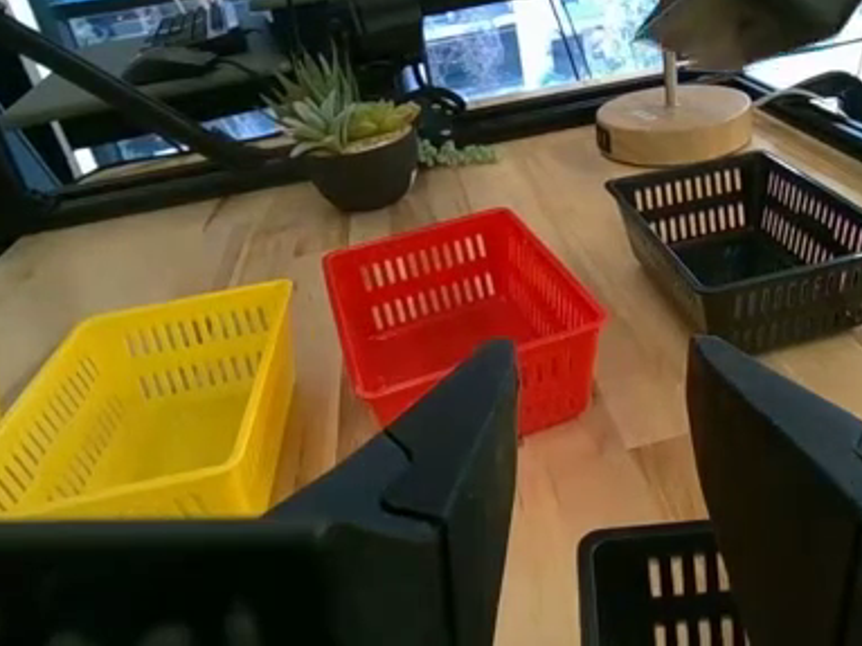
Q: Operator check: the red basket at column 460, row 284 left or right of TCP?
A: left
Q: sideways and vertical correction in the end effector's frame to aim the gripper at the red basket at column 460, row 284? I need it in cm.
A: left by 5.8 cm, down by 12.5 cm
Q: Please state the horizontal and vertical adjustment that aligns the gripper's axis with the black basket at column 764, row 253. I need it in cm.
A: right by 13.6 cm, down by 11.5 cm
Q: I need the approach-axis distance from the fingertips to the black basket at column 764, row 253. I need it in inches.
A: about 13.5 in
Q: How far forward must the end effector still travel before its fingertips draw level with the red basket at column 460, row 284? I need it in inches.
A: about 12.4 in
